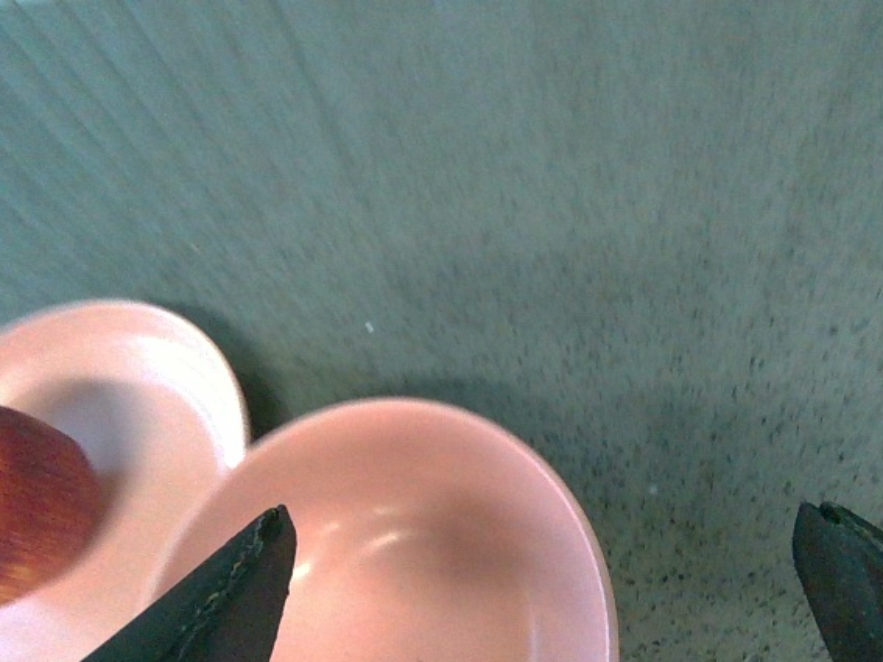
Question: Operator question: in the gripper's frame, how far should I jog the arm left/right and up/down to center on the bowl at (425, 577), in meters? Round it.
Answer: Left: 0.02 meters, then down: 0.10 meters

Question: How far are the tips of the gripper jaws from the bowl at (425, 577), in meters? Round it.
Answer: 0.13 meters

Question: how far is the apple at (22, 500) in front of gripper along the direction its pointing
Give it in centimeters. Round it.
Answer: 9 centimeters

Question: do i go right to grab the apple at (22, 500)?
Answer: Nope

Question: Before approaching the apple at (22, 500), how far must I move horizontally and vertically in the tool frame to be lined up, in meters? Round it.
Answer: Left: 0.17 meters, then down: 0.08 meters

